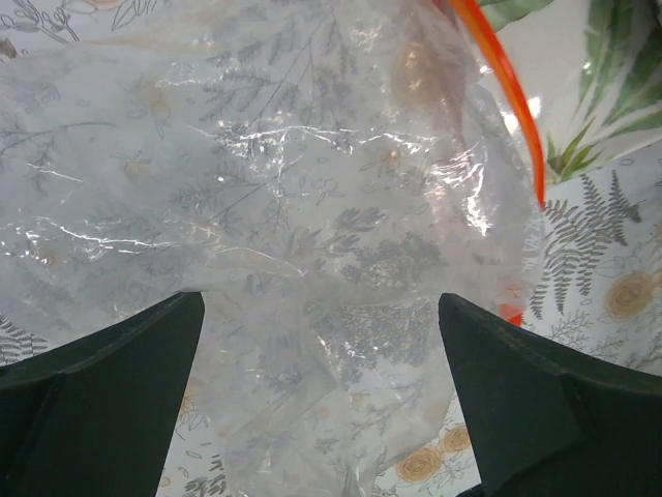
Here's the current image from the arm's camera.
Prompt: Guess how far the point at <316, 451> is from the lens.
[A] 32 centimetres
[B] 22 centimetres
Response: A

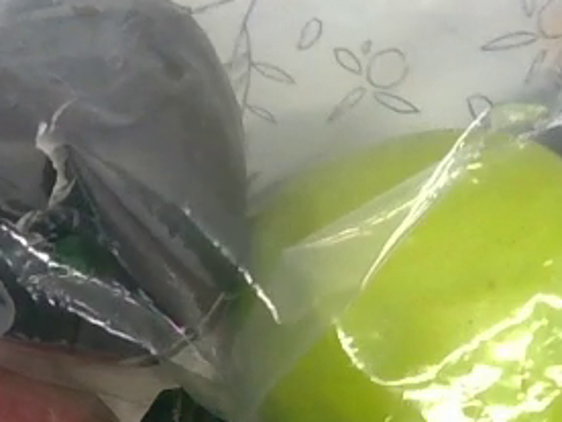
Prompt: Guess how far the point at <306, 115> is from the lens.
[A] 17 centimetres
[B] 10 centimetres
[C] 27 centimetres
Response: A

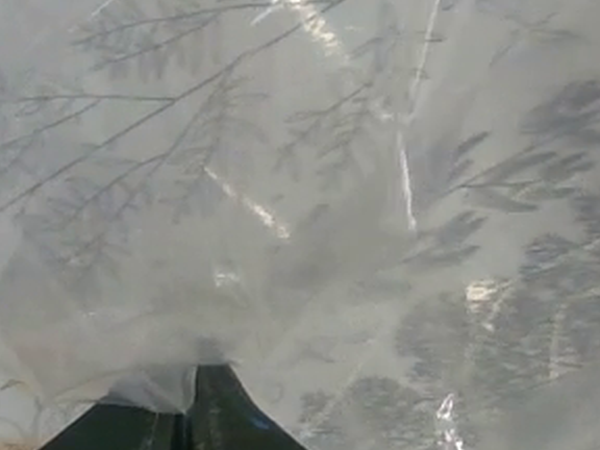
Prompt: Guess how far the point at <96, 440> is from the lens.
[A] 3 centimetres
[B] 5 centimetres
[C] 9 centimetres
[D] 1 centimetre
Response: C

